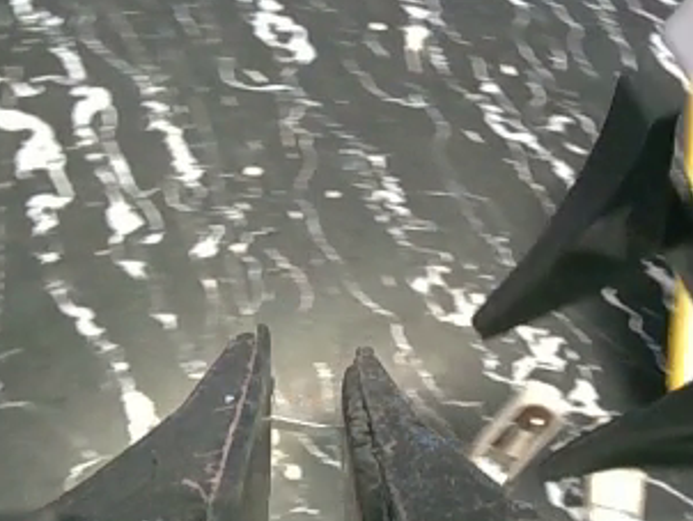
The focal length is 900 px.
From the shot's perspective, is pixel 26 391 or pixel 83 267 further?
pixel 83 267

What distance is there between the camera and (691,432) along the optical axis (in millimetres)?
283

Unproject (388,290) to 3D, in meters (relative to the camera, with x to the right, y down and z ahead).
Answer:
(0.024, 0.017, 0.517)

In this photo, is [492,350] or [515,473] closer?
[515,473]

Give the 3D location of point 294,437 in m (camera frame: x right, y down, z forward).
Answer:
(-0.027, 0.093, 0.475)

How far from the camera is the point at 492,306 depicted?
34.1 centimetres

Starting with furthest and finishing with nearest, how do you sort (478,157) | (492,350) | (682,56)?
(478,157) > (492,350) > (682,56)

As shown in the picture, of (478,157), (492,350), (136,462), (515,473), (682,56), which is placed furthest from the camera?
(478,157)

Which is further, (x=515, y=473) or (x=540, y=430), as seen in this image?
(x=515, y=473)

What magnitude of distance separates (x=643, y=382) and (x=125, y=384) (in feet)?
0.974

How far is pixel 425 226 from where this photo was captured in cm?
53.8

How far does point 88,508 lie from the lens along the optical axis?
79mm

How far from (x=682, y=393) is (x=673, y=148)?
7.7cm

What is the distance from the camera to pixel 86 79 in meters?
0.522

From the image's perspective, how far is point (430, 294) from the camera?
522 mm

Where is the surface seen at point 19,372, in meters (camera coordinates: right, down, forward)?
(-0.167, 0.057, 0.454)

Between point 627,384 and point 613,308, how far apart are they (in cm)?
4.6

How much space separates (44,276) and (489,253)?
0.255 m

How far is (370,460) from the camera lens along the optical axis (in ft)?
0.312

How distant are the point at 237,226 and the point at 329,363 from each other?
94 millimetres

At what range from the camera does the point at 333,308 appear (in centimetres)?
50.6

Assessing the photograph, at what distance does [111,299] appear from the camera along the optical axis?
47.9 centimetres
